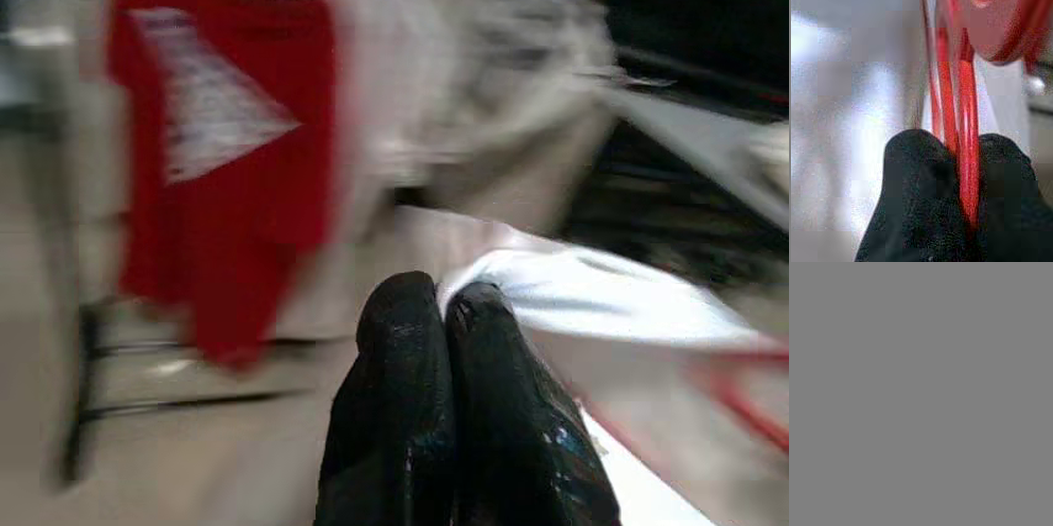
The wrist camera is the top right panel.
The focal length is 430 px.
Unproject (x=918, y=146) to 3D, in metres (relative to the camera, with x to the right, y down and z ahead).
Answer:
(-0.001, 0.003, 0.082)

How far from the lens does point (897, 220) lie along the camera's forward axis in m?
0.067

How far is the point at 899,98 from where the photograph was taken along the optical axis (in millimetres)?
133

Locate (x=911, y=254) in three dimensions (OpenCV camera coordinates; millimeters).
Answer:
(-1, 17, 61)

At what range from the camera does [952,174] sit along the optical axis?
2.91 inches

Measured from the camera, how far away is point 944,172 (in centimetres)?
7.4

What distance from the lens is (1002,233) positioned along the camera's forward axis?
0.064 m

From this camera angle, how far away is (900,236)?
2.49 inches

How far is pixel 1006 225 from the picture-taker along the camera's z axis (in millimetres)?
65

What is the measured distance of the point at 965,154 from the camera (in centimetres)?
7.6

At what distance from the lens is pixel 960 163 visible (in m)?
0.076
